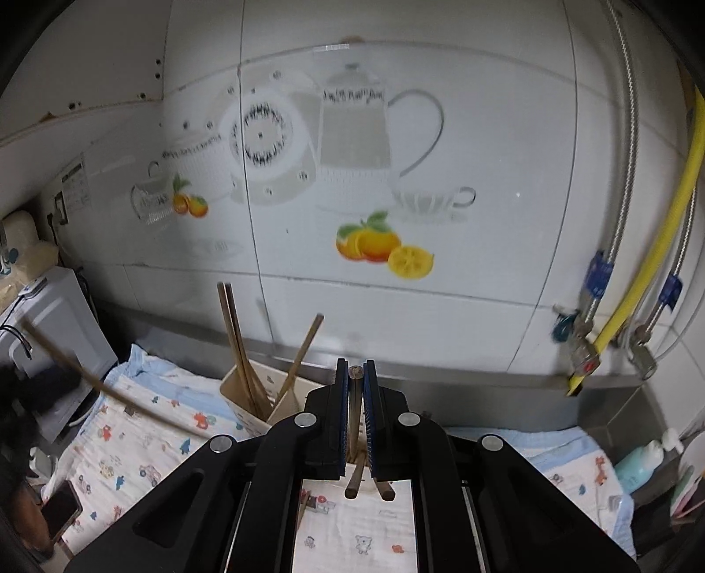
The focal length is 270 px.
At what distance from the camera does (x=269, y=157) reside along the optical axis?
0.236m

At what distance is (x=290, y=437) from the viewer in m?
0.070

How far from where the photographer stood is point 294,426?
0.074 m

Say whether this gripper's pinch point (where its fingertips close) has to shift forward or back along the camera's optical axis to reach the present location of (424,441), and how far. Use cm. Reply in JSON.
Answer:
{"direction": "back", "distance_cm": 5.9}

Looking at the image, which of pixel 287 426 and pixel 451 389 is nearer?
pixel 287 426

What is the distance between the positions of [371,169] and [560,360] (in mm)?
345

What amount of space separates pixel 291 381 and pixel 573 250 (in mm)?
340

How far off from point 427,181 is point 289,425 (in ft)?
0.733

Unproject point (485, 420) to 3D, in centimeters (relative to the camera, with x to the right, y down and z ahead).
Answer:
(20.1, 18.2, 34.4)

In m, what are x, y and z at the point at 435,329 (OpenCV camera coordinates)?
(0.099, 0.035, 0.307)

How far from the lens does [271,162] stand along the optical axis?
23.9cm

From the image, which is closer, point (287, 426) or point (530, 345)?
point (287, 426)

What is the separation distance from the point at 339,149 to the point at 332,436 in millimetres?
231

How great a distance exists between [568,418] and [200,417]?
621mm

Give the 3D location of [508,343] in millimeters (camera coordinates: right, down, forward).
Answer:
(194, 54, 295)

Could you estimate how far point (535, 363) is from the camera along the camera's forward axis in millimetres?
301

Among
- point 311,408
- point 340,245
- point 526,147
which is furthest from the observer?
point 340,245

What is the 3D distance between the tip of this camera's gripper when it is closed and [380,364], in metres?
0.226

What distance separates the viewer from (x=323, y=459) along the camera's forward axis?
0.214ft

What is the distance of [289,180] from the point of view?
247mm

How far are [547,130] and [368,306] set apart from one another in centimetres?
27.2

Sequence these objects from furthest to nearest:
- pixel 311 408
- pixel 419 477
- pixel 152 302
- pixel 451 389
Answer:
pixel 152 302 → pixel 451 389 → pixel 311 408 → pixel 419 477

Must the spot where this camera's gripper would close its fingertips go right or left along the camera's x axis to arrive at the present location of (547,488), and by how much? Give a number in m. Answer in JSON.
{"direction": "right", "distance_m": 0.050}

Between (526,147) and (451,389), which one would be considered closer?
(526,147)

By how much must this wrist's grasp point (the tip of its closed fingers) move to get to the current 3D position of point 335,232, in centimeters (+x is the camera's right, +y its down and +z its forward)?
(-1.8, -10.5, 14.0)

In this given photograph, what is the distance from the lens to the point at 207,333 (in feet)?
1.284

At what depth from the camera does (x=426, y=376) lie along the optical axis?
0.329m
